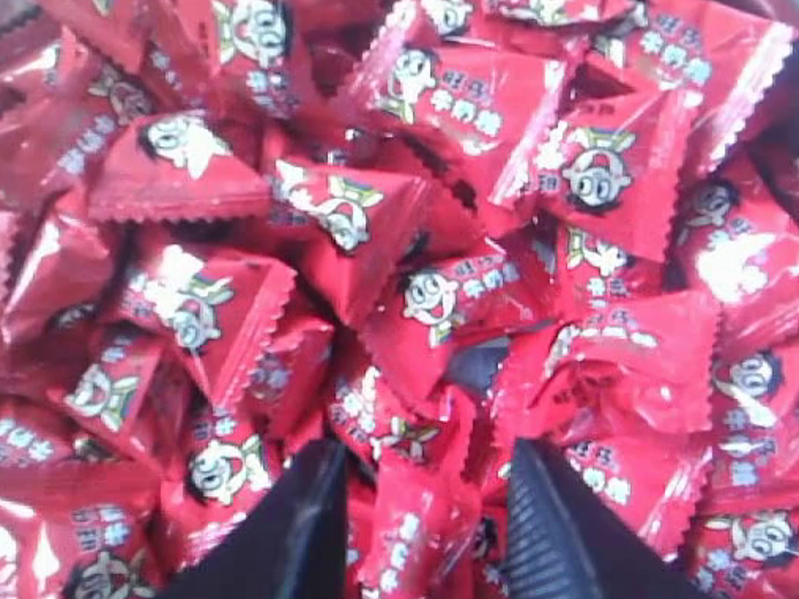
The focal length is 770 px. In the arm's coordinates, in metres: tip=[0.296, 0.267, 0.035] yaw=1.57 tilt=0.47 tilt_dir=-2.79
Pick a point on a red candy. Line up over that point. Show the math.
Red candy: pixel (776, 281)
Spot straight below the gripper: (445, 473)
Error right in the image ≈ 0.060 m
Error up in the image ≈ 0.036 m
Image right, in the arm's axes = (cos(yaw), sin(yaw)) = (cos(1.57), sin(1.57)) = (0.001, 1.000)
Image up, in the arm's axes = (-sin(yaw), cos(yaw)) = (-1.000, 0.001)
Move = error right × image right + error up × image up = 0.060 × (0.001, 1.000) + 0.036 × (-1.000, 0.001) = (-0.036, 0.060) m
Target = tip + move = (0.296, 0.267) + (-0.036, 0.060) = (0.260, 0.327) m
Length of the move = √((-0.036)² + 0.060²) = 0.070 m
Lined up before the move (within 0.02 m)? 0.070 ≥ 0.02, so no
